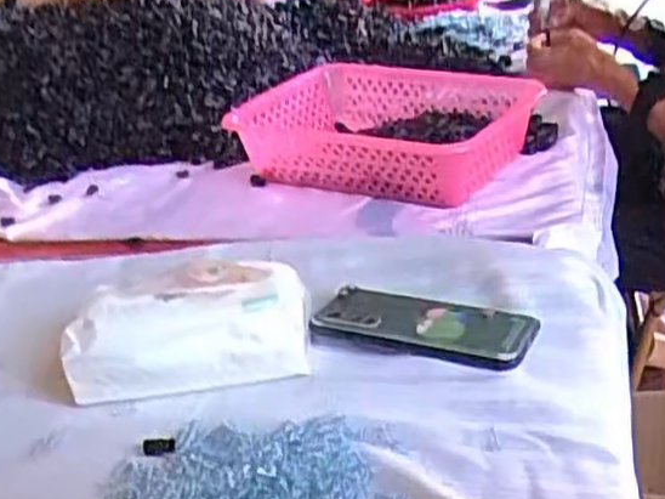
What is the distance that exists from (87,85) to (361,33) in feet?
1.395

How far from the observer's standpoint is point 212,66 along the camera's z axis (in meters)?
1.075

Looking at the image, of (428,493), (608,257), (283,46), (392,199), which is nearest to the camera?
(428,493)

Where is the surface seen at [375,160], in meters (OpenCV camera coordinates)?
(0.042, -0.086, 0.827)

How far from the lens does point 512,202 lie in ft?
2.714

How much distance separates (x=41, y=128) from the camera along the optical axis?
1.047 meters

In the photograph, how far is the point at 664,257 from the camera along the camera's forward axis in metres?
1.008

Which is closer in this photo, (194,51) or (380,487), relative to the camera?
(380,487)

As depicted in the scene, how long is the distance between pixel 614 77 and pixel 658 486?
1.764ft

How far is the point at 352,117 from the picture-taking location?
40.11 inches

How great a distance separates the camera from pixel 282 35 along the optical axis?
1207 millimetres

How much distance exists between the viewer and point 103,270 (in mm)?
781

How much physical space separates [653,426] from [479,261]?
468mm

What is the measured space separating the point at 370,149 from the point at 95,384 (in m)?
0.350

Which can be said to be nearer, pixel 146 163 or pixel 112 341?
pixel 112 341

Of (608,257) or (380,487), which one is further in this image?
(608,257)

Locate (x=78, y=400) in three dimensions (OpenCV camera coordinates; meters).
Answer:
(-0.176, 0.105, 0.608)

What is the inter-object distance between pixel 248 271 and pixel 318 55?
667 millimetres

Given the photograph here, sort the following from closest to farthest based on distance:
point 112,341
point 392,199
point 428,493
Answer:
point 428,493
point 112,341
point 392,199

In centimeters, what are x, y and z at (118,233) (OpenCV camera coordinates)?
(-21.4, -1.6, 87.4)

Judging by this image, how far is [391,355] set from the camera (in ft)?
1.969

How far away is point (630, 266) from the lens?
99.9 centimetres

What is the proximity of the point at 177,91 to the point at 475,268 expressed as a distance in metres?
0.527
